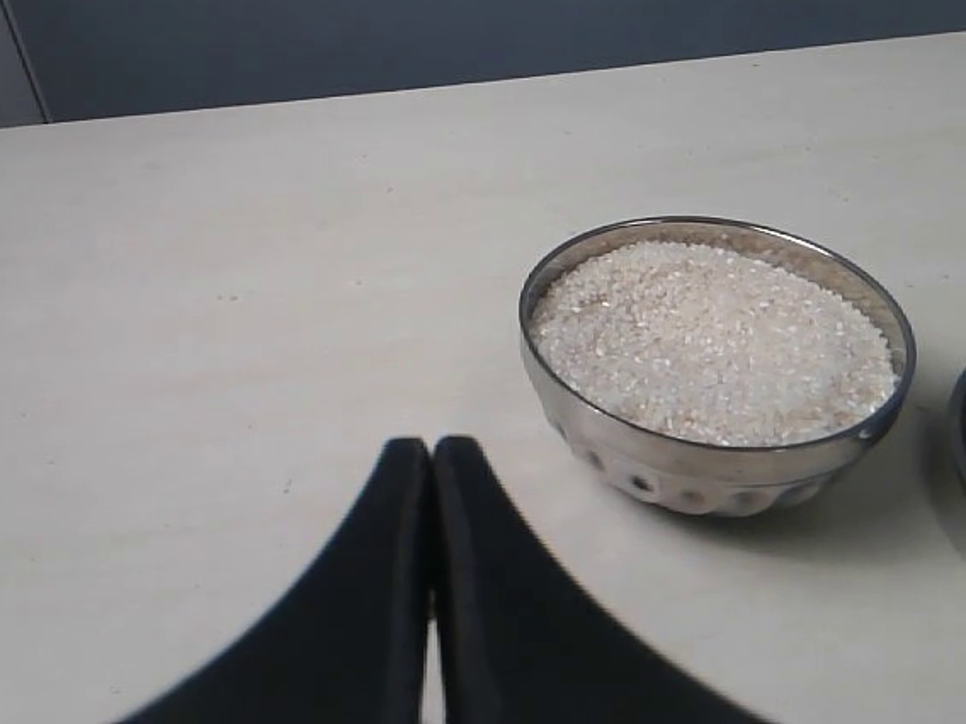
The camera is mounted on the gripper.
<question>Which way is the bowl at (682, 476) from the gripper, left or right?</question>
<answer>right</answer>
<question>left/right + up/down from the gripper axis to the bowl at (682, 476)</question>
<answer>right 83 mm; down 83 mm</answer>
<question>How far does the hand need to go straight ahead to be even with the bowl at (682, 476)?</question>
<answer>about 131 mm</answer>
